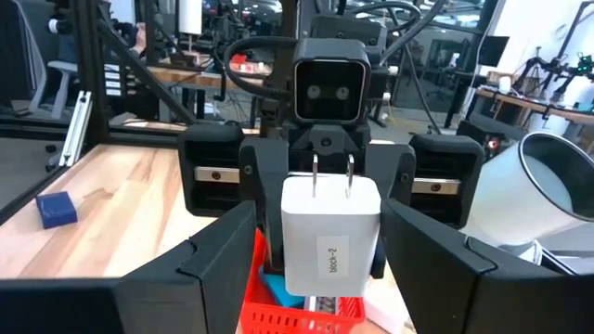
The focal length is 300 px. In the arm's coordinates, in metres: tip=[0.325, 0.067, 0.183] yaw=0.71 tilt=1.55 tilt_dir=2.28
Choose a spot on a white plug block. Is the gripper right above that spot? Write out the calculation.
White plug block: pixel (330, 214)
Going straight down, the gripper lands at: (320, 242)
Gap right in the image ≈ 0.002 m
Gap up in the image ≈ -0.003 m
Image right, in the arm's axes = (cos(yaw), sin(yaw)) = (cos(0.71), sin(0.71)) = (0.758, 0.652)
Image up, in the arm's axes = (-sin(yaw), cos(yaw)) = (-0.652, 0.758)
Move = gap right * image right + gap up * image up = 0.002 * (0.758, 0.652) + (-0.003) * (-0.652, 0.758) = (0.003, -0.001) m
Target = tip + move = (0.325, 0.067) + (0.003, -0.001) = (0.328, 0.066) m
Distance to move = sqrt(0.003^2 + (-0.001)^2) = 0.003 m
Lined up (within 0.02 m)? 0.003 < 0.02, so yes
